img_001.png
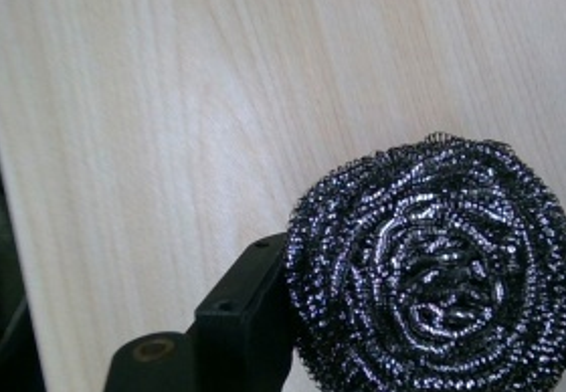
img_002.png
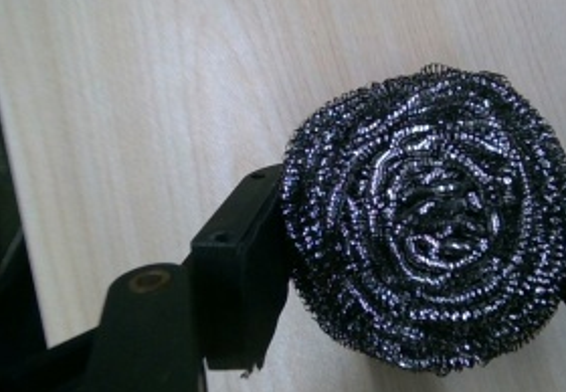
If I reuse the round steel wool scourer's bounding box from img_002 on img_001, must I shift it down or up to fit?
Down

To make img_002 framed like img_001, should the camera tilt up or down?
Up

